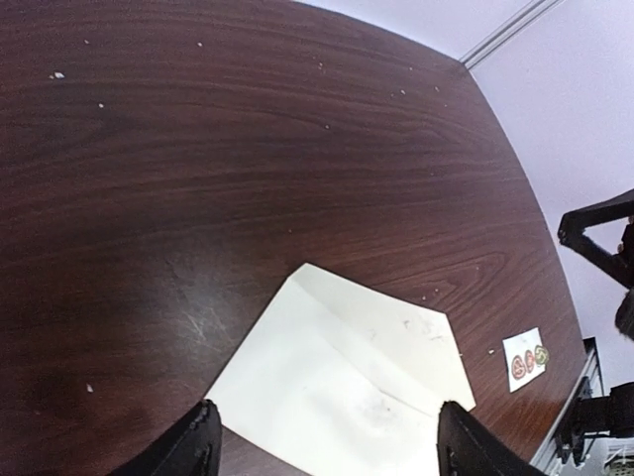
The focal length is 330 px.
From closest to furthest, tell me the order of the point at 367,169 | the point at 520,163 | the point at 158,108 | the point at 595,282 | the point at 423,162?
the point at 158,108
the point at 367,169
the point at 423,162
the point at 595,282
the point at 520,163

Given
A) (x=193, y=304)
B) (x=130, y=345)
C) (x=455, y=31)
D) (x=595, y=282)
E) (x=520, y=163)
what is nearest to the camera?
(x=130, y=345)

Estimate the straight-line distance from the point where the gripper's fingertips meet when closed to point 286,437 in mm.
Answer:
130

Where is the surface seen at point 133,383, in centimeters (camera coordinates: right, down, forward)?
(-11.3, 7.9, 16.3)

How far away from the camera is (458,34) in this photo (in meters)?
0.58

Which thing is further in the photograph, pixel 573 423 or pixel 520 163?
pixel 520 163

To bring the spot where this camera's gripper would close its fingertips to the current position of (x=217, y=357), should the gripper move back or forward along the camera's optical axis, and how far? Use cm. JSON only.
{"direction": "forward", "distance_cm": 10.2}

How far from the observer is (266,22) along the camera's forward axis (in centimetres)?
33.3

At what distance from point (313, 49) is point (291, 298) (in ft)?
0.99

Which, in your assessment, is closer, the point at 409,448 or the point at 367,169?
the point at 409,448

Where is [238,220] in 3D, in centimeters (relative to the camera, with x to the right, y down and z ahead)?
(-6.3, -2.0, 23.5)

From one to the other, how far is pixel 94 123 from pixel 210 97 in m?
0.10

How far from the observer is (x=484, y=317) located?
1.154 feet

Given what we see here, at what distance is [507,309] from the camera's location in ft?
1.26

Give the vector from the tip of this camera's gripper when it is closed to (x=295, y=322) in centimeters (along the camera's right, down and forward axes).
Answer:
(-2.2, 0.0, 13.7)

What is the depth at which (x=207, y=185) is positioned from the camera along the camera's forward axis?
0.23 metres

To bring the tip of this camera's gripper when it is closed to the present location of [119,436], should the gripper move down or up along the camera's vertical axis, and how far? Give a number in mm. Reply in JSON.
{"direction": "down", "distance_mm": 56}

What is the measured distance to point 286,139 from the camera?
28.5cm

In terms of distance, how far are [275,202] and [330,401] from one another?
0.15 metres

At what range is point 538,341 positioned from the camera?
0.41 metres

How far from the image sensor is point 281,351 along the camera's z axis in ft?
0.71

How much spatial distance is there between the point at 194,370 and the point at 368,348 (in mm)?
133

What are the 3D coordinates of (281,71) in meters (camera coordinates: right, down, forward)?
(-0.046, -0.183, 0.313)

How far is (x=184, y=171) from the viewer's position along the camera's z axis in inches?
8.85

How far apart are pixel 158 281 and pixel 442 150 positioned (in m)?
0.38

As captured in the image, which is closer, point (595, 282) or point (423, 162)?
point (423, 162)

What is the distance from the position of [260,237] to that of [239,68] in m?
0.18
